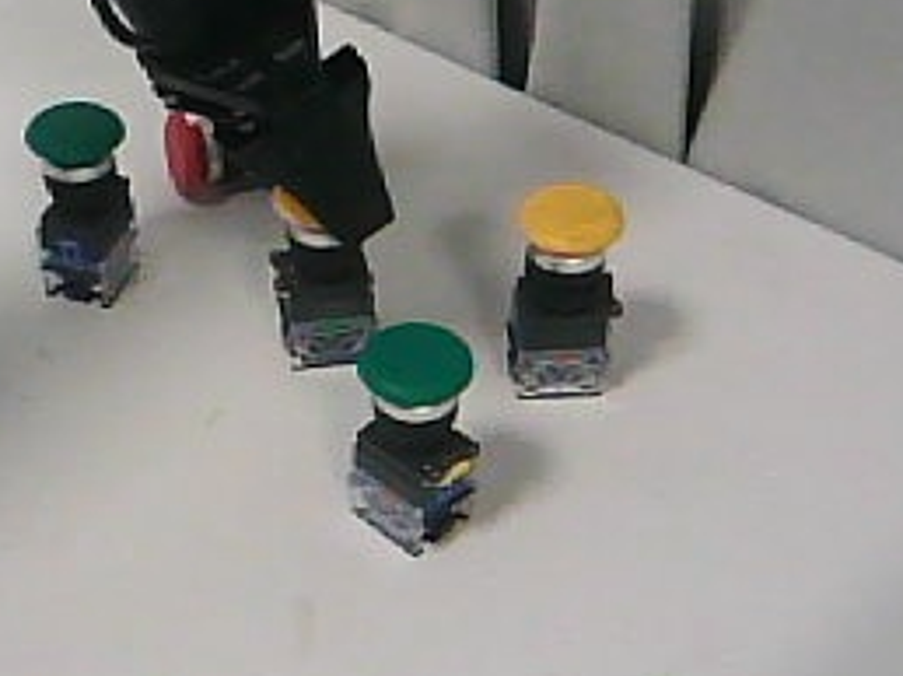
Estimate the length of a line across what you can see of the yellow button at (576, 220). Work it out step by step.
Actual size: about 3.6 cm
Edges: (519, 220), (621, 220)
Size in the image = 621 - 519 = 102 px
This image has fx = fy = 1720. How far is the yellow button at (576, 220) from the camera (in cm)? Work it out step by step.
Depth = focal length * actual size / size in the image = 1720 * 3.6 / 102 = 60.7 cm
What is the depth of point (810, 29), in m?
0.682
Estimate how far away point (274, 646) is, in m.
0.583
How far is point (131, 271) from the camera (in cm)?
72.2
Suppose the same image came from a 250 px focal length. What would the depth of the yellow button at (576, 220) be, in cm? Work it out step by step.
Depth = focal length * actual size / size in the image = 250 * 3.6 / 102 = 8.8 cm
